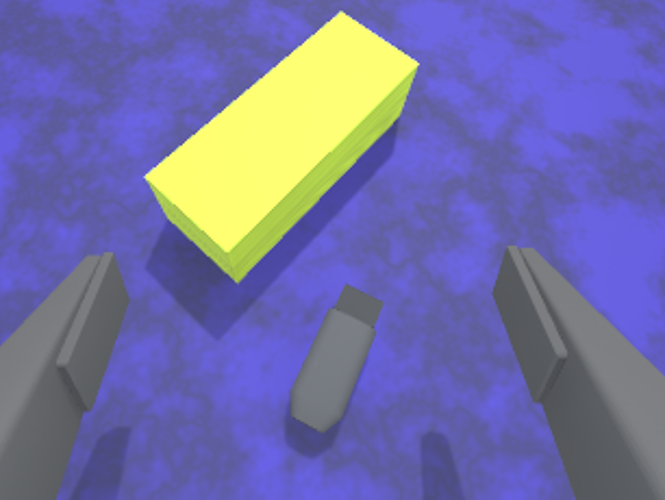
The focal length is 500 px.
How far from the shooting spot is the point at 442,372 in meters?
0.181

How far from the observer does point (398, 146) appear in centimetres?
20.8

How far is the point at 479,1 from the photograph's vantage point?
0.784ft

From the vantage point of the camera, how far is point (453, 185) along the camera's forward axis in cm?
20.4

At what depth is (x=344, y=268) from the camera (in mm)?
189

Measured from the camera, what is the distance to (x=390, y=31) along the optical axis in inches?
8.97

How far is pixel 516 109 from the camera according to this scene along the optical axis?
0.219m

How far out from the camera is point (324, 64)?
0.176 meters

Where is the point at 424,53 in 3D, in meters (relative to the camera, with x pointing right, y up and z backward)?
(0.043, 0.093, -0.225)

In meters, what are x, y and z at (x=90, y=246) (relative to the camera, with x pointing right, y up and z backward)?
(-0.090, 0.002, -0.183)
